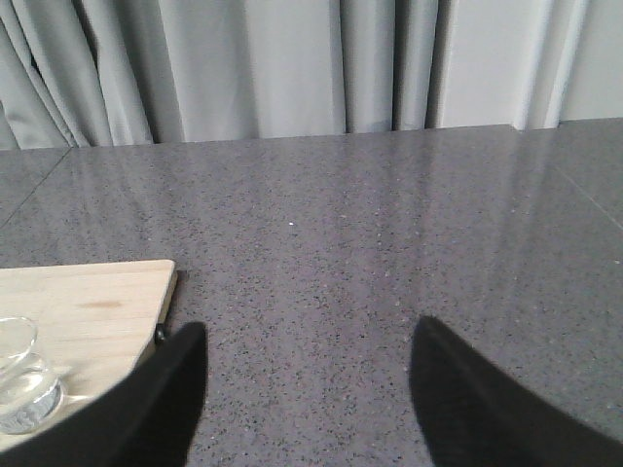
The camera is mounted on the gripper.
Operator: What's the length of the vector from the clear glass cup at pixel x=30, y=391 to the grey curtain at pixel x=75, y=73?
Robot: About 51.4 centimetres
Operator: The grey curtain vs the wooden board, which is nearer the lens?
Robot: The wooden board
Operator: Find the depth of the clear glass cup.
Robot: About 29.9 centimetres
